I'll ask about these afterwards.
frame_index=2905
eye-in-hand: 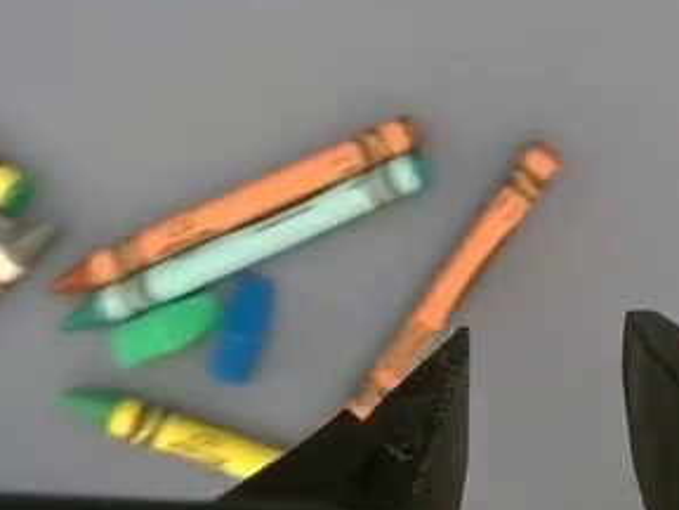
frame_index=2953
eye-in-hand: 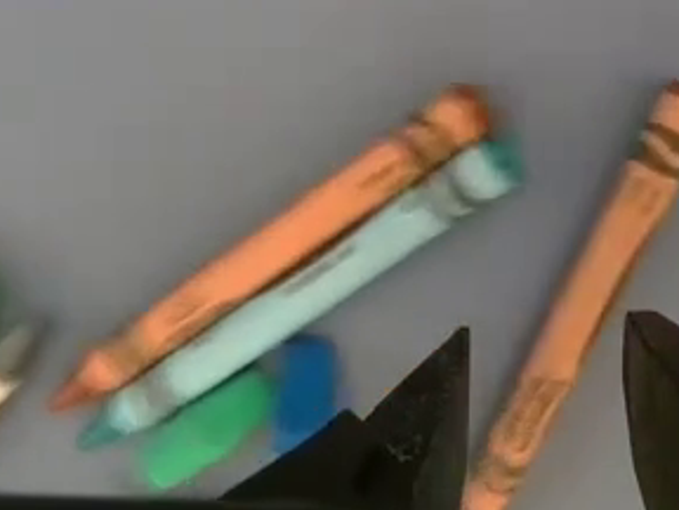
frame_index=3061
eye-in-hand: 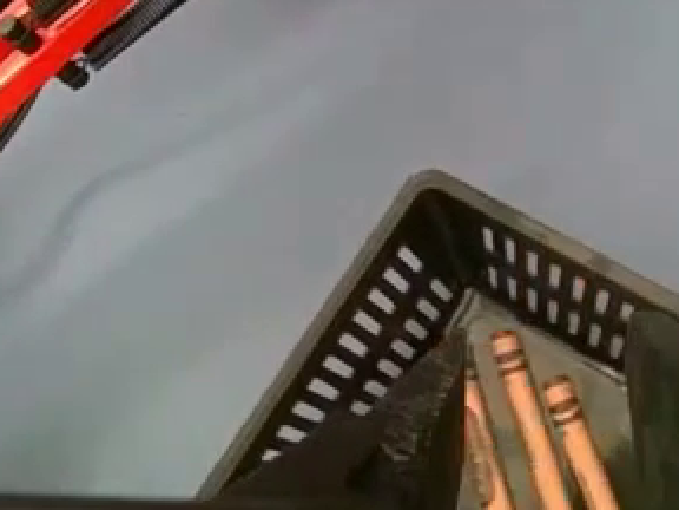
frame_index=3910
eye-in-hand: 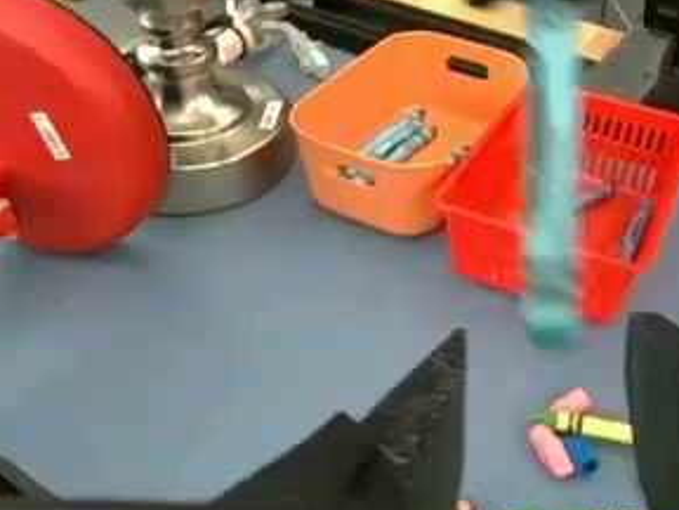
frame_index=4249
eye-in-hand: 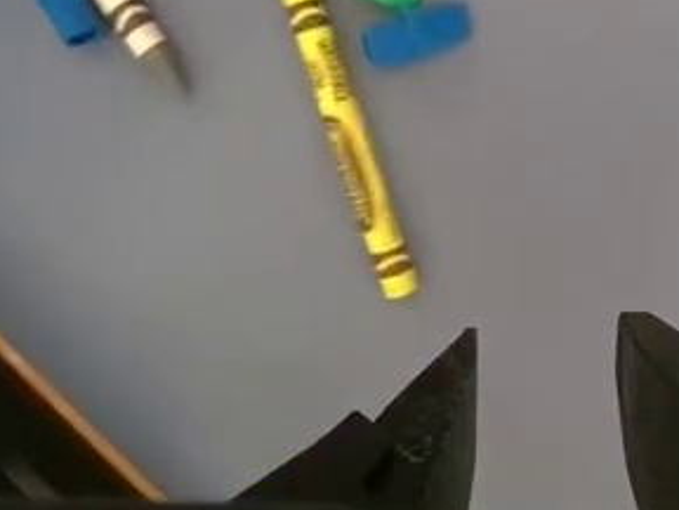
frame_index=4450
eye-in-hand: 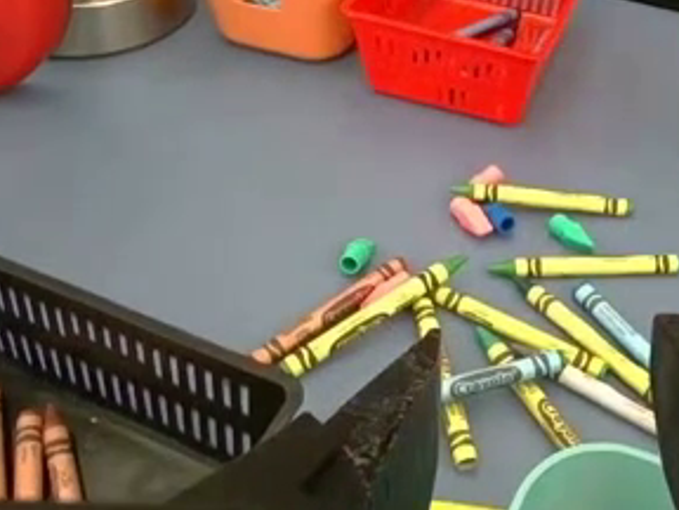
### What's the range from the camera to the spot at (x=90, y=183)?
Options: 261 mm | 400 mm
400 mm

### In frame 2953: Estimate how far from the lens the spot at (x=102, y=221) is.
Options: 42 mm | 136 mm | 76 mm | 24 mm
136 mm

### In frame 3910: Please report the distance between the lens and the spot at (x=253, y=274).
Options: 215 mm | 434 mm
434 mm

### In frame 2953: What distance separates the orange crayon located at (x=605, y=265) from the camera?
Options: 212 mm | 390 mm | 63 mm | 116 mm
116 mm

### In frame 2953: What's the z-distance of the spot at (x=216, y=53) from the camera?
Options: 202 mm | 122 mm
122 mm

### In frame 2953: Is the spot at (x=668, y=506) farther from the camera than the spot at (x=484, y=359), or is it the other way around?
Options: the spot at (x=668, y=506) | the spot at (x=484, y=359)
the spot at (x=484, y=359)

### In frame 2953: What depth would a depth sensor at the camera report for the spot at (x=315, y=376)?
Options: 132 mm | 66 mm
132 mm

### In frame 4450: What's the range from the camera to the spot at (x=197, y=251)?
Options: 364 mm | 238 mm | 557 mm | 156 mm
364 mm

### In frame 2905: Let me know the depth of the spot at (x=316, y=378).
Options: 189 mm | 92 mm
189 mm

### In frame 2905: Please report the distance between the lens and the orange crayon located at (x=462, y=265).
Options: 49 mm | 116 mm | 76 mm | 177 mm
177 mm

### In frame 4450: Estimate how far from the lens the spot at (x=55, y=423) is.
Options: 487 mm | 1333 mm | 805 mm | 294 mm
294 mm

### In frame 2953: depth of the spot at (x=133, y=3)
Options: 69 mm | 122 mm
122 mm

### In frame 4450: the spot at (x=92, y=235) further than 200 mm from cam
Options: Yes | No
Yes

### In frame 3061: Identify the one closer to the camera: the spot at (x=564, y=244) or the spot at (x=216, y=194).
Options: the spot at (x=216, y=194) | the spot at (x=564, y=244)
the spot at (x=564, y=244)

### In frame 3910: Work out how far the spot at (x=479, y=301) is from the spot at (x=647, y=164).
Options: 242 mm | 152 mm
152 mm

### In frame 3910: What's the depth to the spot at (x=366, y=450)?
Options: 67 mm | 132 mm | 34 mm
67 mm

